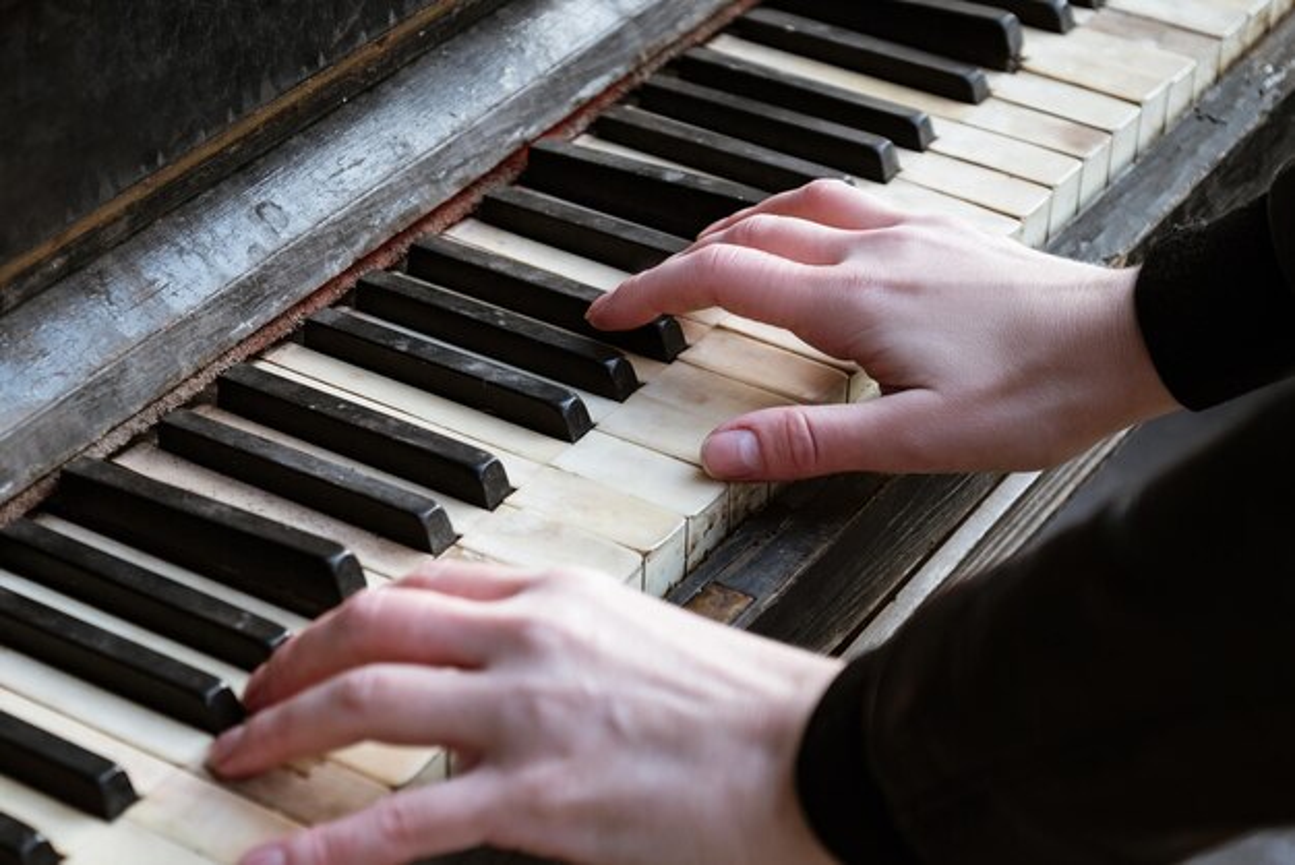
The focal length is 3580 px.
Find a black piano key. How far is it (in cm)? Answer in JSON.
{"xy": [209, 539], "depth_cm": 95.6}
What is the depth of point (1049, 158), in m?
1.148
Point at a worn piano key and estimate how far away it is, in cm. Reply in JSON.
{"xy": [956, 110], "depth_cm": 118.3}
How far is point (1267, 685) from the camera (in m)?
0.783
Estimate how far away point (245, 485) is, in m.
0.989
